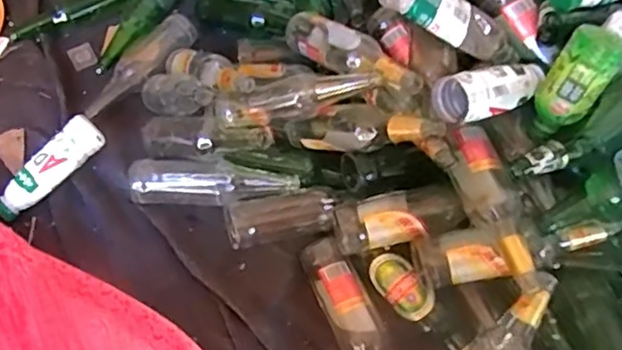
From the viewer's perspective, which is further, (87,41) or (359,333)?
(87,41)

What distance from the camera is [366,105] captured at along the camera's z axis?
897 mm

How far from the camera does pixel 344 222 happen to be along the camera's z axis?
0.893m

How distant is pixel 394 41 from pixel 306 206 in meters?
0.291

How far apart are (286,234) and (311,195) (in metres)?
0.069

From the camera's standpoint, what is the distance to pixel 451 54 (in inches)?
34.36

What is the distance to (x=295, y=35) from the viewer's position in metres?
1.023

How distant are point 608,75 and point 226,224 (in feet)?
1.763

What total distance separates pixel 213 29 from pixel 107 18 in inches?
8.24

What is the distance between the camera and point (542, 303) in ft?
2.727

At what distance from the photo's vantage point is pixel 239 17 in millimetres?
1114

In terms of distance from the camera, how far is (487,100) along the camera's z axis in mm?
813

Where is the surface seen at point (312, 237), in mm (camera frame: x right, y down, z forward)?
(0, 93, 950)

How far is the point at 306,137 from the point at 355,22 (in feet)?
0.736

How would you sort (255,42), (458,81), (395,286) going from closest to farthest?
(458,81)
(395,286)
(255,42)

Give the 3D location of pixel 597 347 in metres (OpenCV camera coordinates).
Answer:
(0.356, 0.214, 0.862)

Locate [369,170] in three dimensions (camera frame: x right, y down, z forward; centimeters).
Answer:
(8.4, -0.8, 93.8)

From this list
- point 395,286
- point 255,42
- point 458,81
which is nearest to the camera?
point 458,81

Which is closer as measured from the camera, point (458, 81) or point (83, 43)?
point (458, 81)

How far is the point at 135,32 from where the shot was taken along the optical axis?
44.35 inches

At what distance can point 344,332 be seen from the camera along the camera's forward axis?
0.907 m

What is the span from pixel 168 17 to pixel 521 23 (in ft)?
1.976
